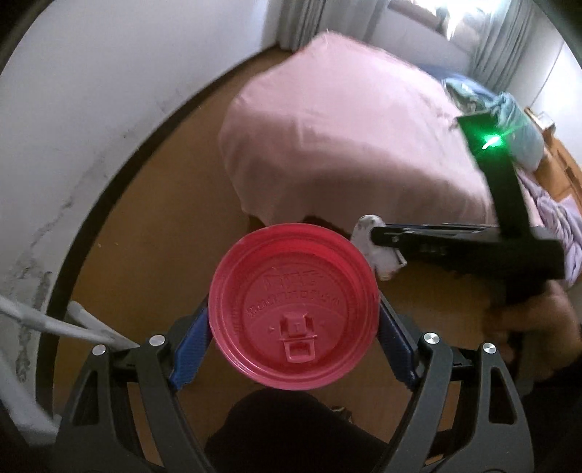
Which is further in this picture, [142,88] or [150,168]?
[150,168]

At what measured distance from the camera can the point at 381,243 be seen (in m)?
0.173

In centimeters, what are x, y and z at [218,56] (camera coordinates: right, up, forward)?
(-46.1, 114.0, 101.3)

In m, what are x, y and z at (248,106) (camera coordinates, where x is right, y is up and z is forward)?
(-0.092, 0.280, 0.418)

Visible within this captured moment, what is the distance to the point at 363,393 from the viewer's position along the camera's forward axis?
54.9 cm

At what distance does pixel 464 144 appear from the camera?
2.271 ft

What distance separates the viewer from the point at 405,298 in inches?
28.14

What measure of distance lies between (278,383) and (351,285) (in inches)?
2.40

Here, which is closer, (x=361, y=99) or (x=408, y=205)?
(x=408, y=205)

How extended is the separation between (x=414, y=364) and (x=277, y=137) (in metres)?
0.430

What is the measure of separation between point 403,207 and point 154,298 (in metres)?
0.725

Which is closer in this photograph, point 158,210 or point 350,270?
point 350,270

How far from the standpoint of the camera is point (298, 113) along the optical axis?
0.430 meters

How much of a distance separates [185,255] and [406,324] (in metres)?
0.693

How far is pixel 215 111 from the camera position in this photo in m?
1.059

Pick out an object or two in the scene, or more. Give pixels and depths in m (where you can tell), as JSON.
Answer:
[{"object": "red plastic cup lid", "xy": [293, 307], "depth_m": 0.109}, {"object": "pink cover", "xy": [345, 138], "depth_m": 0.417}, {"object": "mask", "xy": [378, 255]}]

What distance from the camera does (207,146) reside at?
907mm

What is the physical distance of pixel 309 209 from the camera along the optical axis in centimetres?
50.1
